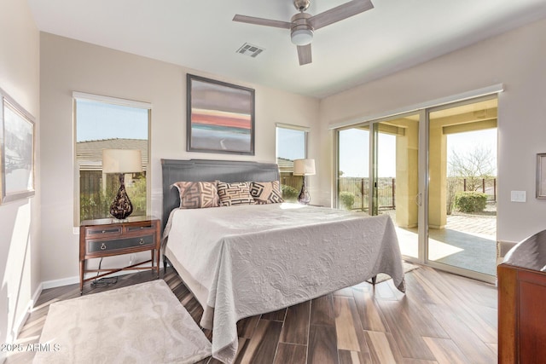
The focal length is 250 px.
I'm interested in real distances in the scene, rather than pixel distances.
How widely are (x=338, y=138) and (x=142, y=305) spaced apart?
4218 millimetres

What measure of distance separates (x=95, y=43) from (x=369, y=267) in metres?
4.03

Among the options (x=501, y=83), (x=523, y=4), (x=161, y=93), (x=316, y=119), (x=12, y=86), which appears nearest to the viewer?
(x=12, y=86)

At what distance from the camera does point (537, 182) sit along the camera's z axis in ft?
8.33

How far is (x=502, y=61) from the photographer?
2.77m

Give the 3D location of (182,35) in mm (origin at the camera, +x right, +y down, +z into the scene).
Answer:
(-1032, -1666, 2834)

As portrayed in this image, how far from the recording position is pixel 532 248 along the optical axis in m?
0.91

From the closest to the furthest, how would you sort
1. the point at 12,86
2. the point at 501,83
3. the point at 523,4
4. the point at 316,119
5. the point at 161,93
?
1. the point at 12,86
2. the point at 523,4
3. the point at 501,83
4. the point at 161,93
5. the point at 316,119

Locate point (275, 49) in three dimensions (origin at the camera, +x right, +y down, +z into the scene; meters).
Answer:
(0.03, -1.66, 3.12)

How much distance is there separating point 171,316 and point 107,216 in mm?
1741

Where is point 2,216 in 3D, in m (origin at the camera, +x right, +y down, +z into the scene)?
(-1.83, 0.23, 1.69)

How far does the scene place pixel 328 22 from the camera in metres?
2.14

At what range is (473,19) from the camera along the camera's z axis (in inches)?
98.5

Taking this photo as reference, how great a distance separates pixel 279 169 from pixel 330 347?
3197 millimetres

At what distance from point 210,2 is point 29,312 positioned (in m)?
3.24

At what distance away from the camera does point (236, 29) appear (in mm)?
2715

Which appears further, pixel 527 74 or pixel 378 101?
pixel 378 101

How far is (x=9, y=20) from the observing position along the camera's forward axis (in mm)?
1847

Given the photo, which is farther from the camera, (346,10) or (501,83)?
(501,83)

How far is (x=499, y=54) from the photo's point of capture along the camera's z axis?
279 centimetres

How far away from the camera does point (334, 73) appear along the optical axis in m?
3.86

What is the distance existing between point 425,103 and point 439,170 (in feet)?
3.11

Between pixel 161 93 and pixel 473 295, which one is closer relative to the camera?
pixel 473 295
